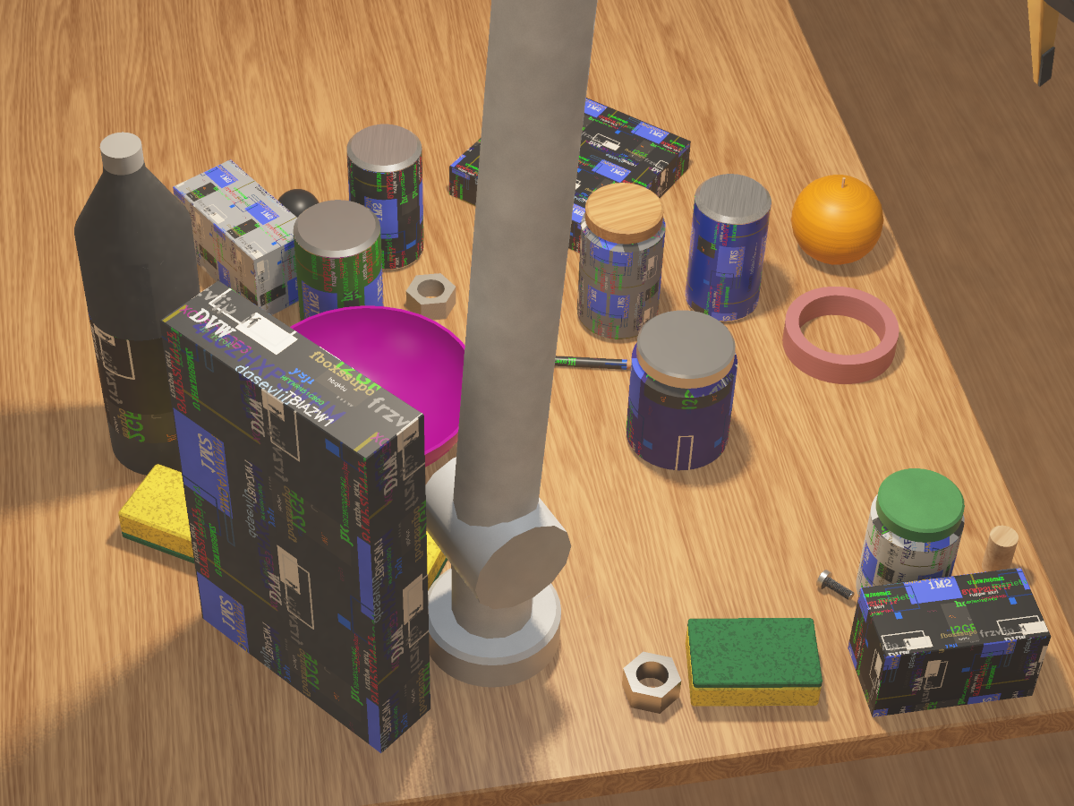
**The can at x=389, y=188 closer than 90 cm to the lens?**
no

**What's the as-the-crow-flies distance from the jar at x=681, y=390 to the cylinder at x=1000, y=549 (centimeters)? A rough figure will do.**
28

**Measure the can at x=389, y=188 to the point at x=277, y=459, straight line. Give it in centimeters. A rough figure will do.**
50

**Has the jar at x=681, y=390 got more than 400 cm of space between it and the camera?**
no

**Tell me how far into the scene the cylinder at x=1000, y=549 sits, measured from the camera. Give it in centimeters. A rough figure will do.**
165

**In terms of depth, which comes first from the camera: the point at x=633, y=441 or the point at x=329, y=650?**
point at x=329, y=650

**If you measured straight from the point at x=329, y=650 to the point at x=438, y=448 with a ruler, what would you get (centimeters)? A rough figure will do.**
24

**Which one is farther, camera-wise: the point at x=872, y=433 or the point at x=277, y=459?**
point at x=872, y=433

